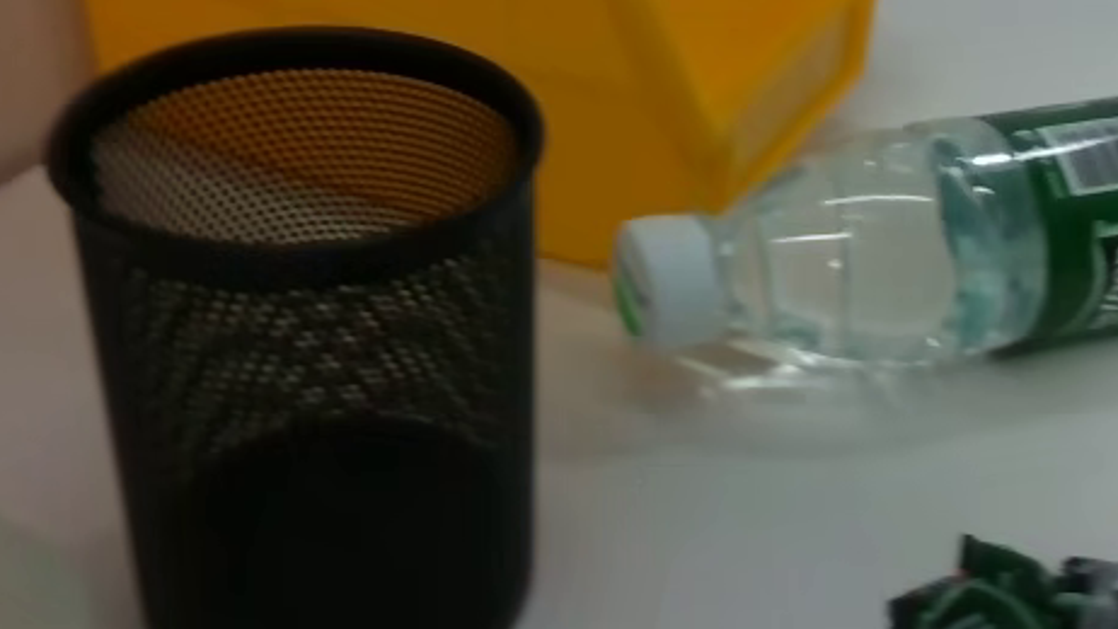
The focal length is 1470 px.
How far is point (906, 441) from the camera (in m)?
0.357
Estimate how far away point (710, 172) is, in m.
0.366
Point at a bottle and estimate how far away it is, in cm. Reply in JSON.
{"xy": [947, 238], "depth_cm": 35.5}
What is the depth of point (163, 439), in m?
0.248
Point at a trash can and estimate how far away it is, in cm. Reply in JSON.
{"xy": [301, 197], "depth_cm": 29.7}
